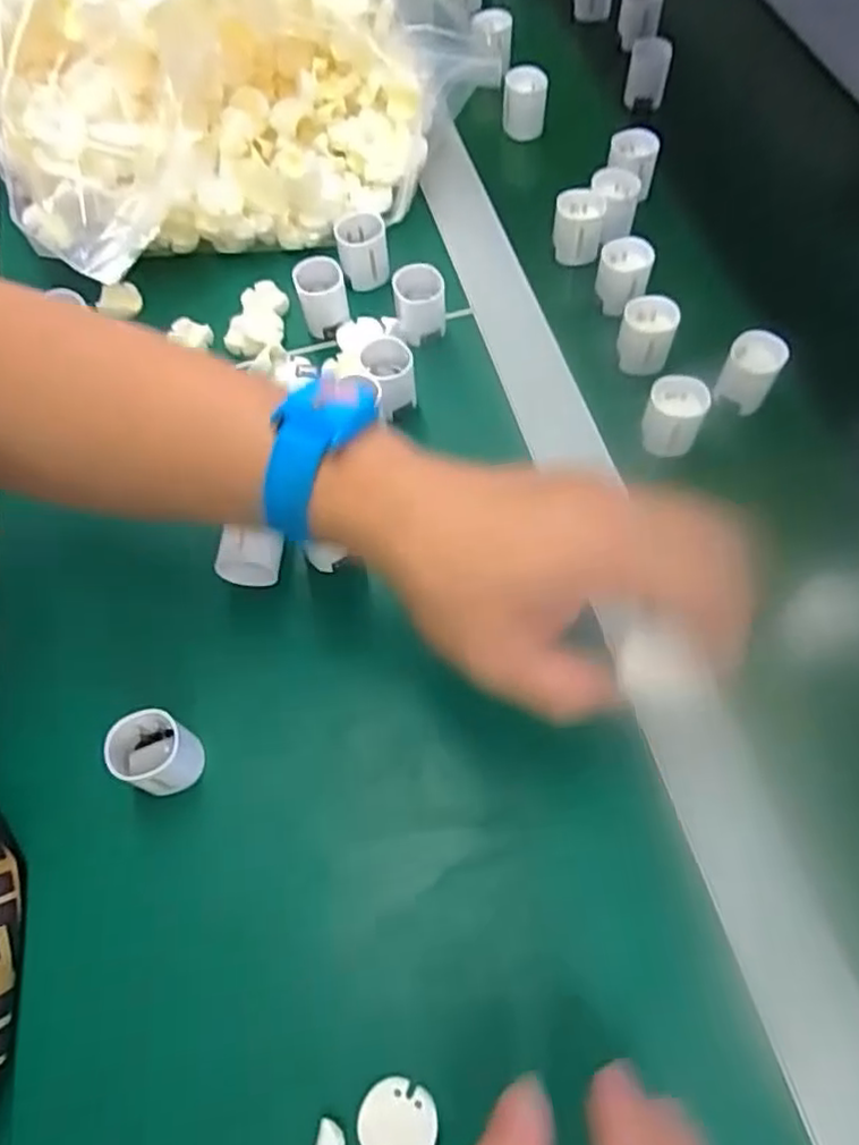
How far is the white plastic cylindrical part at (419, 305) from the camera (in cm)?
42.8
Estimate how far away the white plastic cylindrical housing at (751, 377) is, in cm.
40.9
